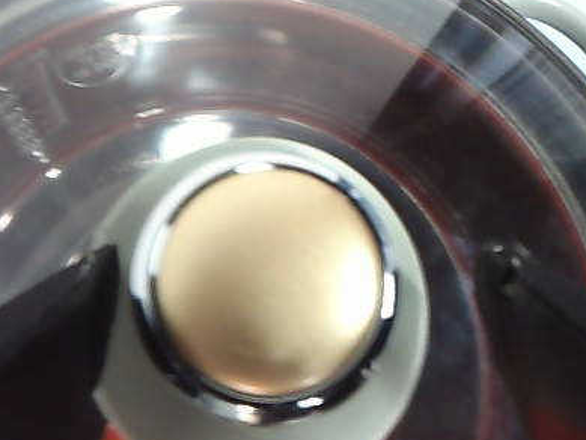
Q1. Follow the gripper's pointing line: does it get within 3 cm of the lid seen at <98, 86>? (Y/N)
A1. N

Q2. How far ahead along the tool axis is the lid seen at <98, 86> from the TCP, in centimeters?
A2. 9

